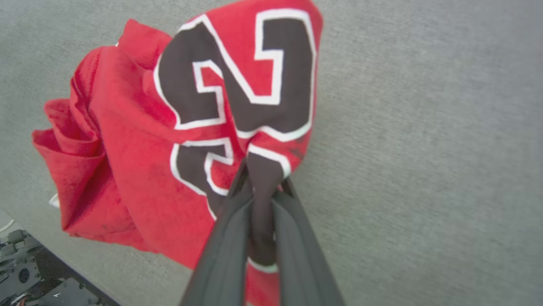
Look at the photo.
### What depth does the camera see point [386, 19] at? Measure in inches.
8 inches

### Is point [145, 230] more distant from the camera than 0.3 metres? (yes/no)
No

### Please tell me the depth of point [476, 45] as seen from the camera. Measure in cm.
18 centimetres

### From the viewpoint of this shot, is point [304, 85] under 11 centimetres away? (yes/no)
Yes

